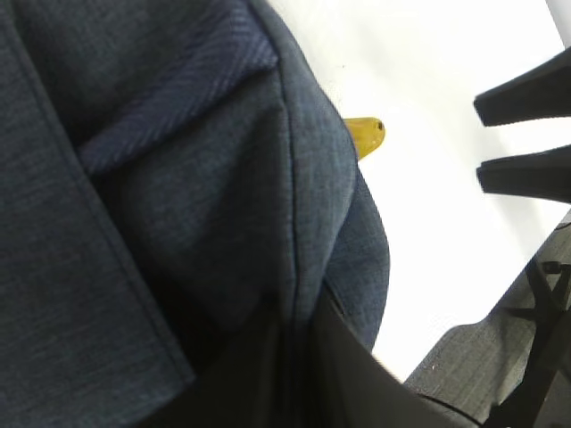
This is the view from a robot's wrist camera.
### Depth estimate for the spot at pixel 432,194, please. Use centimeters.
Approx. 43.7 centimeters.

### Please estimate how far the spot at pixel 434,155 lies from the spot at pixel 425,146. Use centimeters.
Approx. 1.6 centimeters.

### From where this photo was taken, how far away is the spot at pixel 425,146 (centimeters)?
Approx. 44.0 centimeters.

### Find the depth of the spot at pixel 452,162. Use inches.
Approx. 18.0 inches.

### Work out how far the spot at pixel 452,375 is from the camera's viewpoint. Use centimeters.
Approx. 141.5 centimeters.

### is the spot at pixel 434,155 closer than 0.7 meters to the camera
Yes.

